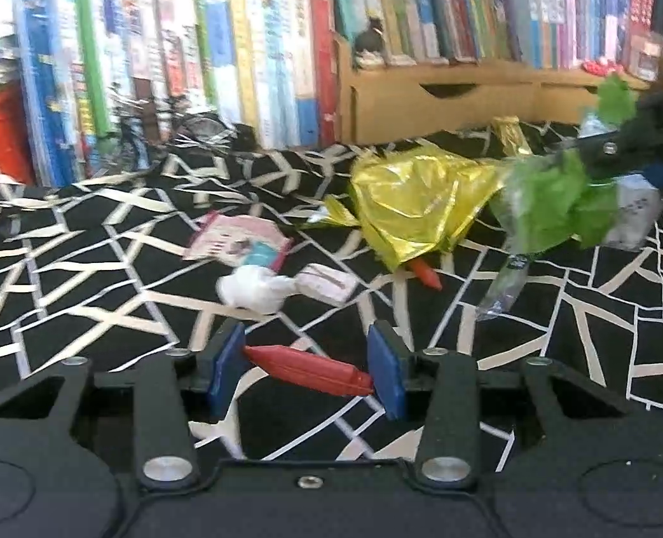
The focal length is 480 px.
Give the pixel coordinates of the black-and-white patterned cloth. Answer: 59,300
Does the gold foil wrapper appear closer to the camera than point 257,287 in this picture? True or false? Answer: False.
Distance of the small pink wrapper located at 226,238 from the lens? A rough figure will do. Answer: 38 centimeters.
